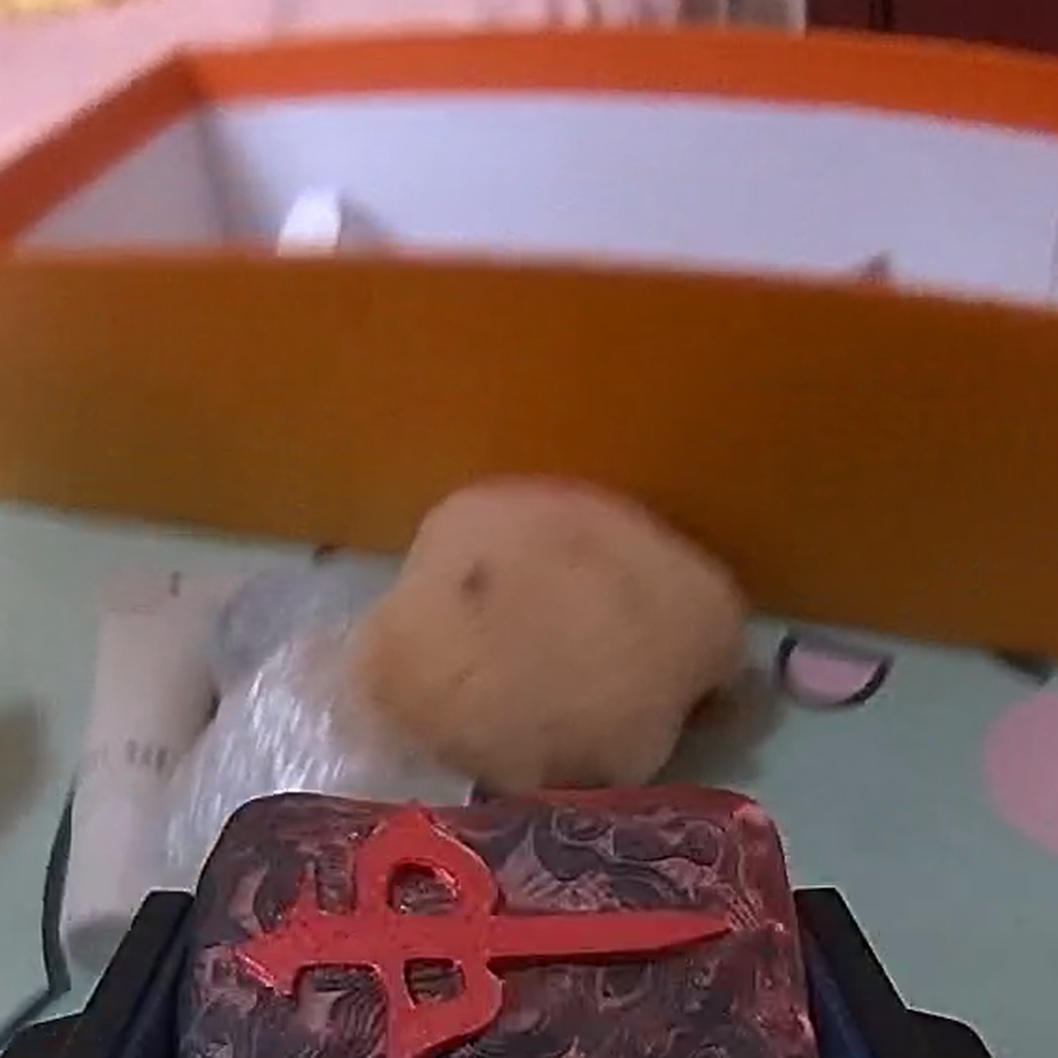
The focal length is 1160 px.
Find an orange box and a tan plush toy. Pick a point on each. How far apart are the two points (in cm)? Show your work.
Orange box: at (839, 302), depth ≈ 14.9 cm
Tan plush toy: at (547, 639), depth ≈ 15.9 cm
Offset in the image plane ≈ 6.1 cm
Depth offset = 15.9 − 14.9 = 1.0 cm
Straight-line distance = √(offset in the image plane² + depth offset²) = √(6.1² + 1.0²) = 6.2 cm
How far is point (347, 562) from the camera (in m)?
0.222
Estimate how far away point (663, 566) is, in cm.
16.9
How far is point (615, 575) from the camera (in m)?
0.166
